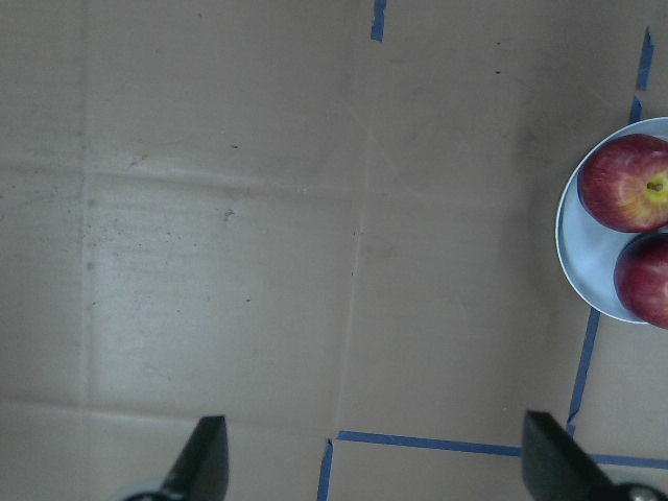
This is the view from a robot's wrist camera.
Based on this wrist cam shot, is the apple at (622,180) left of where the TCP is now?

No.

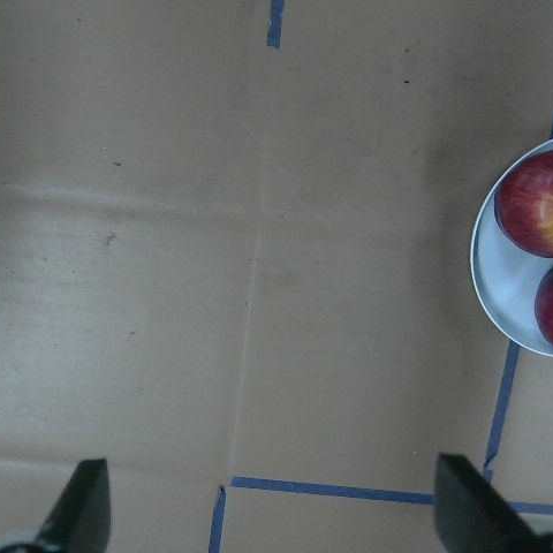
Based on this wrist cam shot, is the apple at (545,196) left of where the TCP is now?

No.

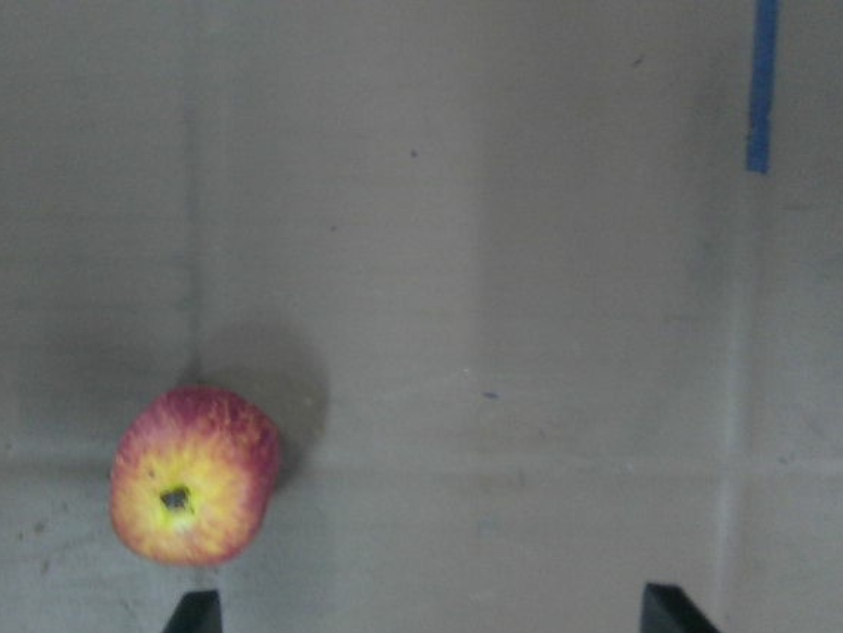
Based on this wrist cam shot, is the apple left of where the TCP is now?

Yes.

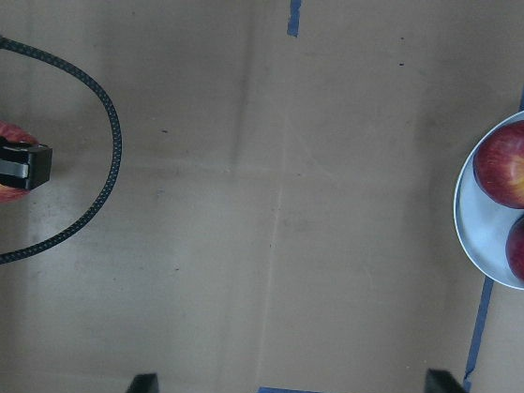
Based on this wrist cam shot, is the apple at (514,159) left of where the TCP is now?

No.

